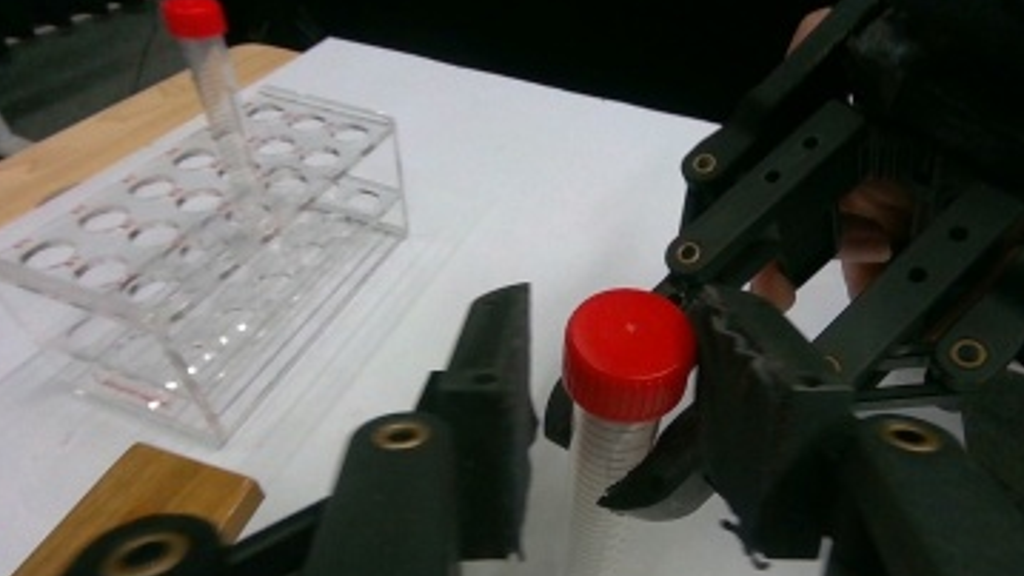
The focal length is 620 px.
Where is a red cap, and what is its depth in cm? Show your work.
Position in the image: (628, 340)
Opposite edges: (628, 289), (628, 420)
Size in the image = 420 − 289 = 131 px
Actual size ≈ 2.2 cm
Distance from the camera = focal length × actual size ÷ size in the image = 620 × 2.2 ÷ 131 = 10.4 cm
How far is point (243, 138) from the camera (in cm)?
28.4
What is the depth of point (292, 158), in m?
0.28
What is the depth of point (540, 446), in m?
0.26
